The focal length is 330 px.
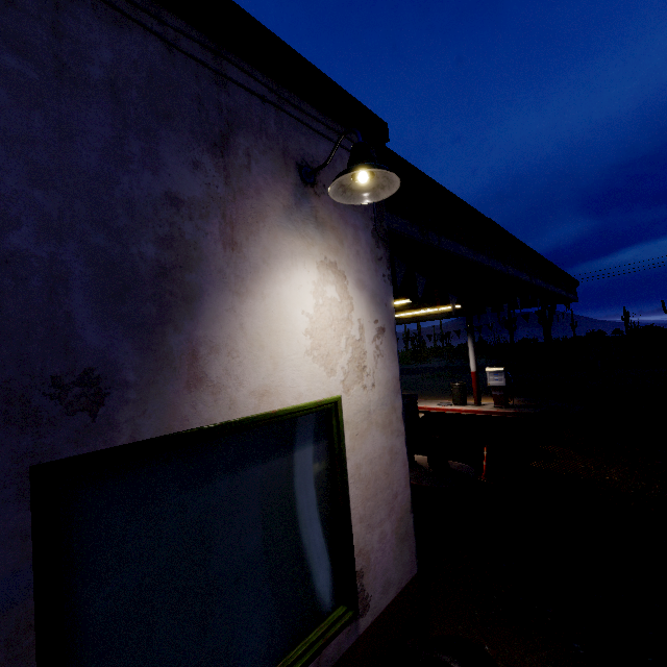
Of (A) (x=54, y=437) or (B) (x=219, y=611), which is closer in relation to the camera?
(A) (x=54, y=437)

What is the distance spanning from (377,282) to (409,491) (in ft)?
6.40

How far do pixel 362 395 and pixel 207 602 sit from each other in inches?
63.1

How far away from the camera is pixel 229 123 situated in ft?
6.69

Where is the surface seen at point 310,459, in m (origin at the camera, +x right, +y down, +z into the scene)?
(-0.16, 0.88, 2.33)

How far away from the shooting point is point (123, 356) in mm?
1507

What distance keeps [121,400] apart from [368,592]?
92.1 inches

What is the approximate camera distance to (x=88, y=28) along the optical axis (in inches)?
60.1

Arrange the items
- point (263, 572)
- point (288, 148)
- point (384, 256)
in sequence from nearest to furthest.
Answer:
point (263, 572)
point (288, 148)
point (384, 256)

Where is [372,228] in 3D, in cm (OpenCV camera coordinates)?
(36, -96, 307)

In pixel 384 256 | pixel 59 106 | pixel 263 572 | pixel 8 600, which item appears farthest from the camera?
pixel 384 256

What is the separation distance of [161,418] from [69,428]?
349mm

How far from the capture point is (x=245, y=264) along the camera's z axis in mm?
2025

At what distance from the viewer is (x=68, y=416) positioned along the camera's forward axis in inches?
52.9

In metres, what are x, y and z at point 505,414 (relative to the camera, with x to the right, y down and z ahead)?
(6.25, 2.93, 12.09)

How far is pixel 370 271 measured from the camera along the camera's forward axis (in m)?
2.98

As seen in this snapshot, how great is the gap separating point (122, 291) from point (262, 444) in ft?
3.78

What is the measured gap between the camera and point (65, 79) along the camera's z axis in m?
1.44

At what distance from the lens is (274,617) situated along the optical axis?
6.57 ft

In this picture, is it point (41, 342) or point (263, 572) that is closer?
point (41, 342)

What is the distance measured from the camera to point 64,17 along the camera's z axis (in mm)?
1463

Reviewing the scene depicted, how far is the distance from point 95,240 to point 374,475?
2.46 metres

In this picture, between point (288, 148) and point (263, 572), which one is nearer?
point (263, 572)
